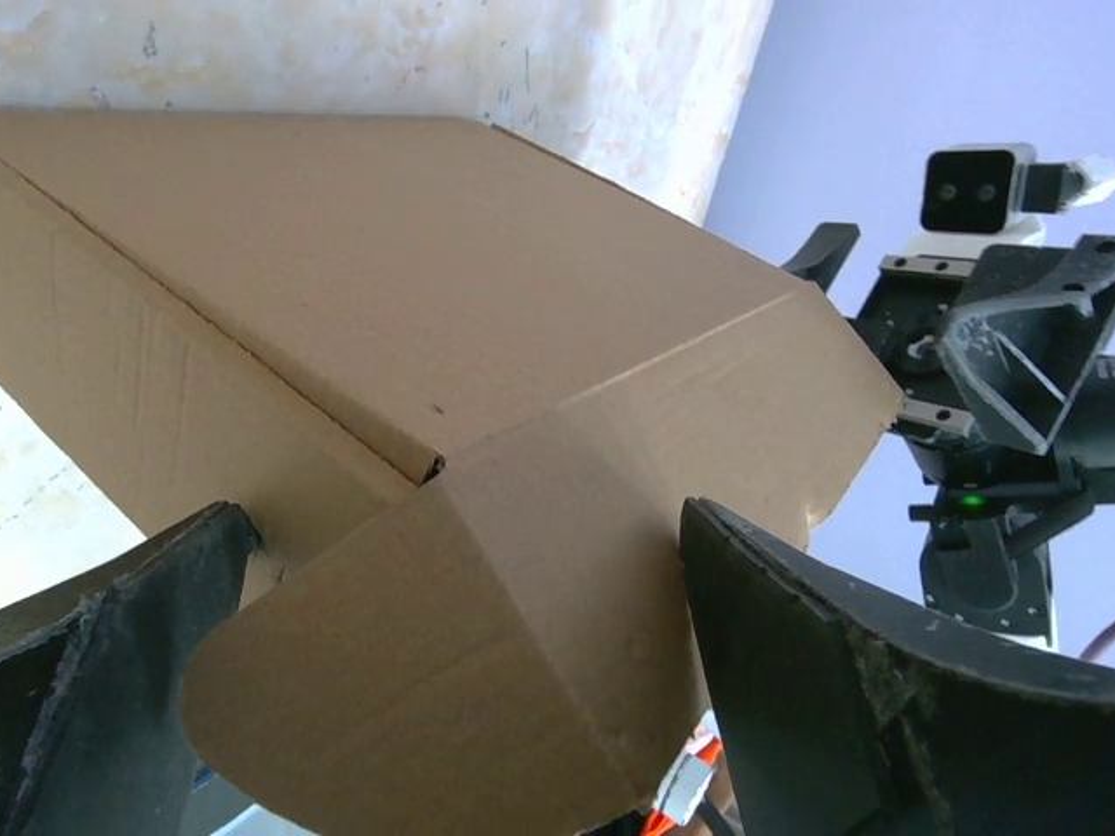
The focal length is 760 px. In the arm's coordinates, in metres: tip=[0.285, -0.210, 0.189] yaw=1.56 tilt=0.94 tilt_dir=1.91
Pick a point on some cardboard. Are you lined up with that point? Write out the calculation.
Cardboard: pixel (347, 323)
Going straight down, the gripper lands at: (460, 515)
Gap right in the picture ≈ 0.007 m (measured parallel to the ground, though from here the point appears left of the landing spot)
Gap up in the picture ≈ 0.029 m
Picture right, in the arm's axes = (cos(yaw), sin(yaw)) = (cos(1.56), sin(1.56)) = (0.011, 1.000)
Picture up, in the arm's axes = (-sin(yaw), cos(yaw)) = (-1.000, 0.011)
Move = gap right × picture right + gap up × picture up = 0.007 × (0.011, 1.000) + 0.029 × (-1.000, 0.011) = (-0.029, 0.007) m
New position = tip + move = (0.285, -0.210) + (-0.029, 0.007) = (0.256, -0.203) m
Distance to move = √((-0.029)² + 0.007²) = 0.030 m
Lined up (within 0.02 m)? 0.030 ≥ 0.02, so no
